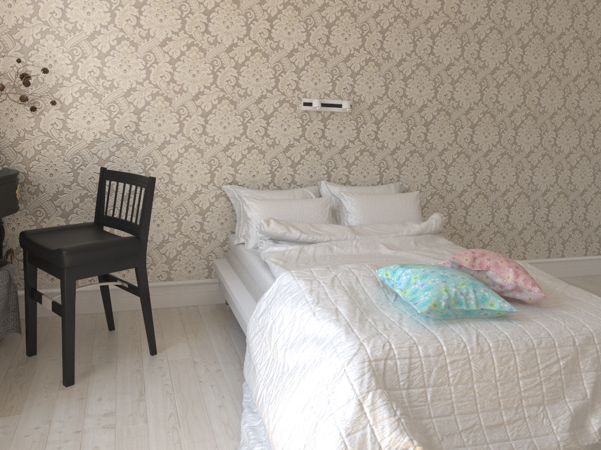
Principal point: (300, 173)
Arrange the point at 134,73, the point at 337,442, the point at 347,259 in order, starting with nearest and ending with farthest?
the point at 337,442, the point at 347,259, the point at 134,73

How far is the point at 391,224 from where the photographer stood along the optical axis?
2963 mm

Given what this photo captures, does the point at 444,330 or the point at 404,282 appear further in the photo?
the point at 404,282

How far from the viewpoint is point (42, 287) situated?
2826 millimetres

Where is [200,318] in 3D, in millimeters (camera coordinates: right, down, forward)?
(-563, 820, 2915)

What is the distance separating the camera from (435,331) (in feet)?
5.34

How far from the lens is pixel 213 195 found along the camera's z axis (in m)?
3.07

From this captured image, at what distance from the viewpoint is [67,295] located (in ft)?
6.87

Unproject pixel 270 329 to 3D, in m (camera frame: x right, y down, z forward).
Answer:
(-0.11, 0.57, 1.90)

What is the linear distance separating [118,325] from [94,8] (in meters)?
1.70

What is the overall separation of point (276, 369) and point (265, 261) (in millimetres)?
733

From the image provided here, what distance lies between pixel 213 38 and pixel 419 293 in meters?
1.92

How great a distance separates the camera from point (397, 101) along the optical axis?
3.39 metres

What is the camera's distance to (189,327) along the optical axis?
9.13 feet

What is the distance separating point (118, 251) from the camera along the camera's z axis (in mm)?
2226

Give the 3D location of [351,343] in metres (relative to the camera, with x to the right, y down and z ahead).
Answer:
(0.15, 0.51, 1.54)

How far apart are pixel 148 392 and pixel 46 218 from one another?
1198 millimetres

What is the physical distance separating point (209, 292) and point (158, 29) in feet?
5.11

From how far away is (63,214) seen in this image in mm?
2818

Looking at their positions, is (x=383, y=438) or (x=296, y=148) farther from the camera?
(x=296, y=148)

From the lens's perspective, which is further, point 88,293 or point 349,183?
point 349,183

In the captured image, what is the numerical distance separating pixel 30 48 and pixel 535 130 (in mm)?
3322

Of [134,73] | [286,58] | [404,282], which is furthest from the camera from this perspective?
[286,58]
